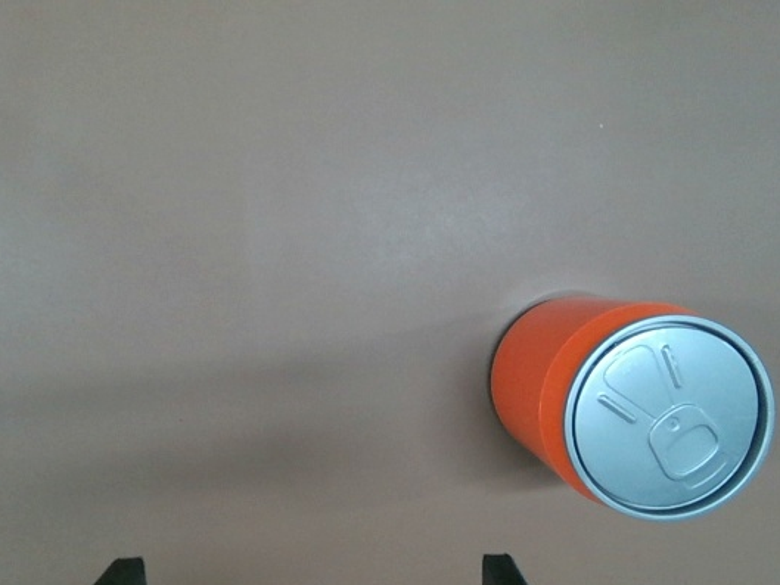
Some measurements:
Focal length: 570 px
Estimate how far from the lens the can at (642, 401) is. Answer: 441 millimetres
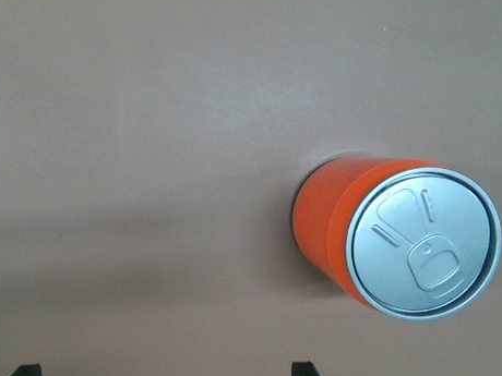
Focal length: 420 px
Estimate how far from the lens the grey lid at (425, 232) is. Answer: 437 millimetres
